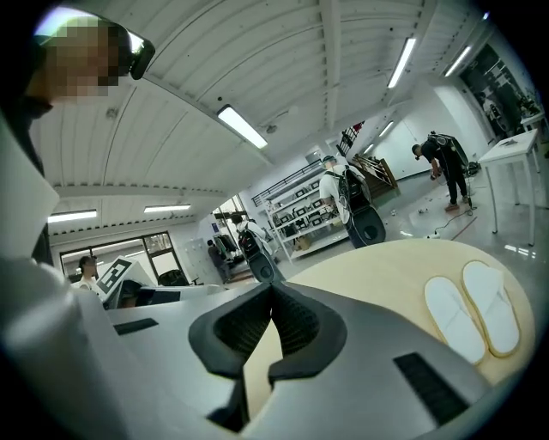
- Camera-to-point [176, 245] range? Reply in plain English.
- It's about 3.91 metres away.
- Camera distance of point [318, 182]? Reply in plain English.
- Maybe 2.97 metres.
- If I'm looking through this camera, how far away is point [171, 201]? Reply in plain English.
- I'd say 3.08 metres.
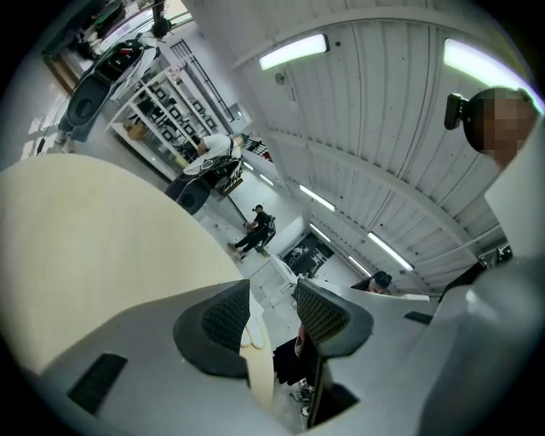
- Camera-to-point [382, 266] range? Reply in plain English.
- It's about 3.52 metres away.
- Camera distance of point [221, 114]? Reply in plain English.
- Maybe 2.17 metres.
- If I'm looking through this camera, how far away is point [160, 266]? Reply in plain English.
- I'd say 0.33 metres.
